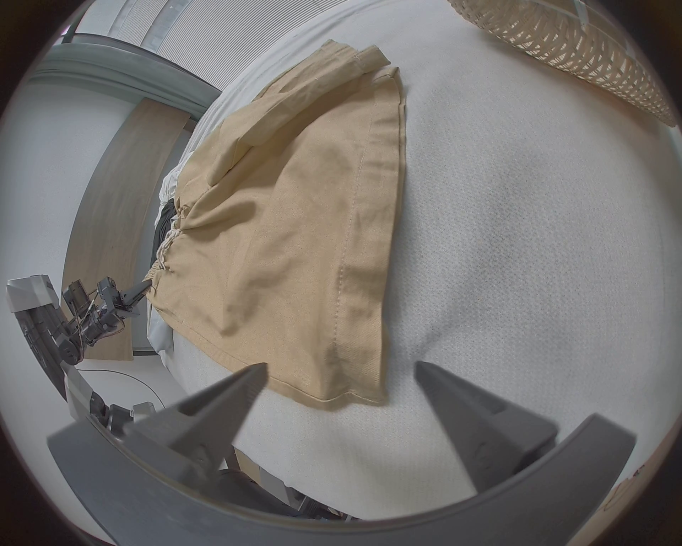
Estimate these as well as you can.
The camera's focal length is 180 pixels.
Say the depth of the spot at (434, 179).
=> 83 millimeters, roughly.
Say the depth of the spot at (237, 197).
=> 168 millimeters, roughly.
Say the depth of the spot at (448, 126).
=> 78 millimeters, roughly.
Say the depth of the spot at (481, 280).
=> 68 millimeters, roughly.
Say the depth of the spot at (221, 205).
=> 180 millimeters, roughly.
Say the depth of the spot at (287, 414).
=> 118 millimeters, roughly.
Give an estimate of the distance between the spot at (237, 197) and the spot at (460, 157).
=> About 194 millimeters.
